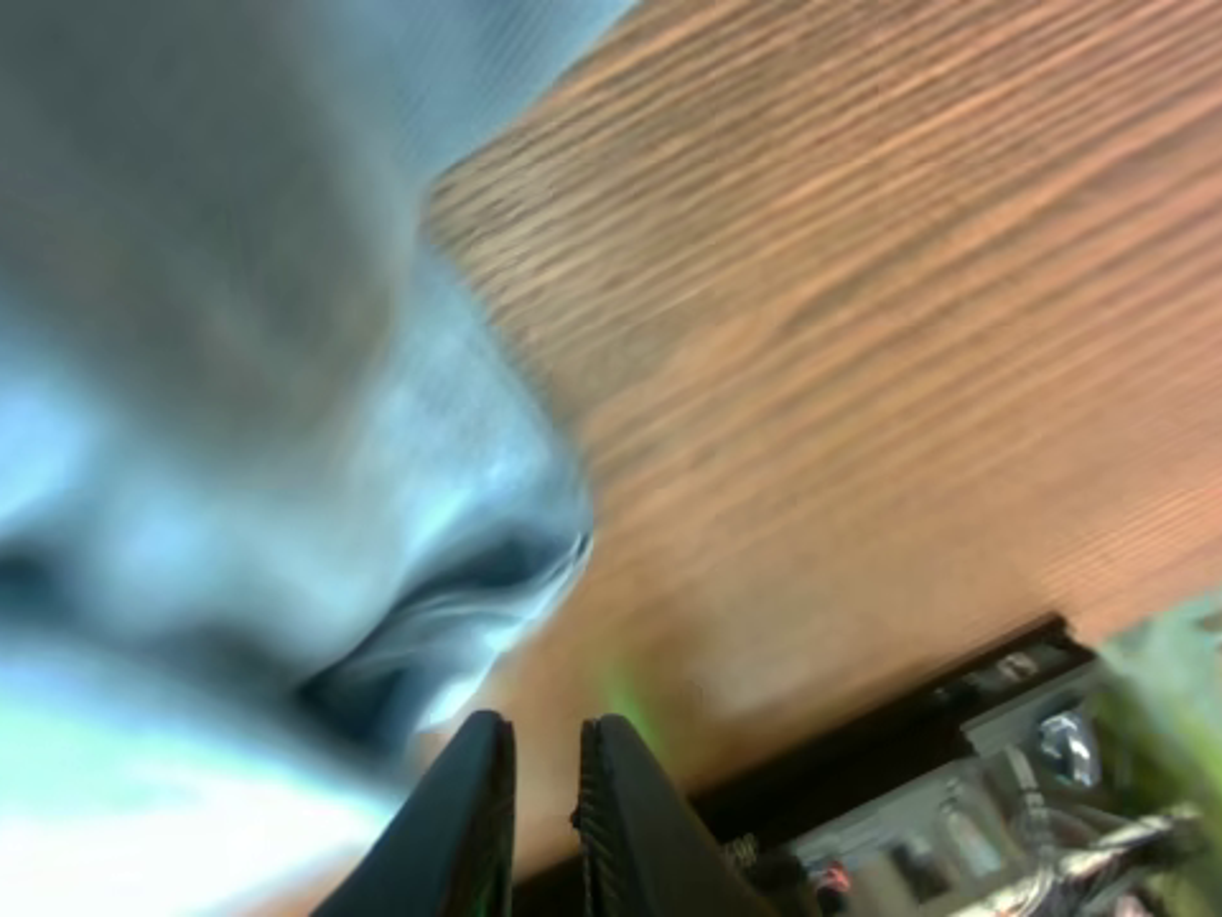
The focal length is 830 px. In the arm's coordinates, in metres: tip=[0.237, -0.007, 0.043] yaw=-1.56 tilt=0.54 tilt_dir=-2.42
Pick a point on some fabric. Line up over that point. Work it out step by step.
Fabric: pixel (164, 513)
Where the gripper would land: (427, 454)
Gap right in the picture ≈ -0.038 m
Gap up in the picture ≈ 0.003 m
Picture right, in the arm's axes = (cos(yaw), sin(yaw)) = (cos(-1.56), sin(-1.56)) = (0.011, -1.000)
Picture up, in the arm's axes = (-sin(yaw), cos(yaw)) = (1.000, 0.011)
Move = gap right * picture right + gap up * picture up = -0.038 * (0.011, -1.000) + 0.003 * (1.000, 0.011) = (0.003, 0.038) m
New position = tip + move = (0.237, -0.007) + (0.003, 0.038) = (0.240, 0.031) m
Length of the move = sqrt(0.003^2 + 0.038^2) = 0.038 m
Lined up before the move (within 0.02 m)? 0.038 >= 0.02, so no
